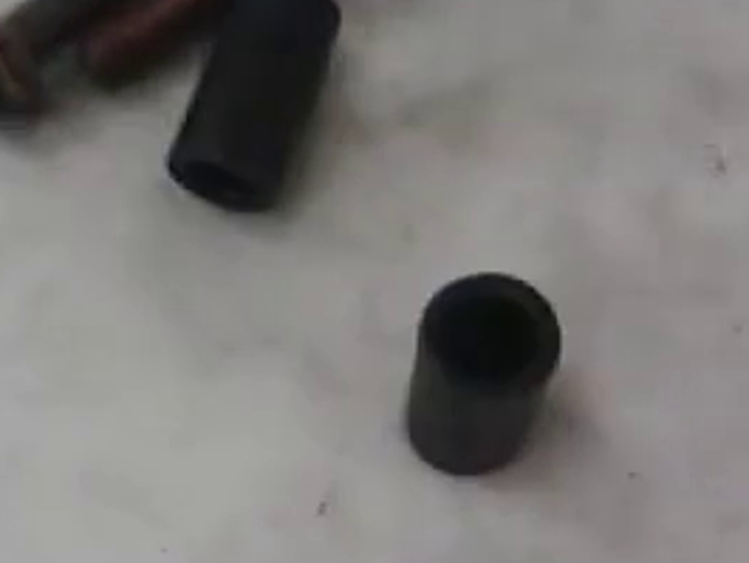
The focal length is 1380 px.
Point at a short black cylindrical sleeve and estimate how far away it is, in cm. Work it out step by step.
Location: (487, 369)
Edges: (415, 363), (546, 385)
Apparent size = sqrt((546 - 415)**2 + (385 - 363)**2) = 133 px
Actual size ~ 1.7 cm
Depth = focal length * actual size / apparent size = 1380 * 1.7 / 133 = 17.6 cm
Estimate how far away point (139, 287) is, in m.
0.216
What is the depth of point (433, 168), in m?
0.221
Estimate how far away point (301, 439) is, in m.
0.206
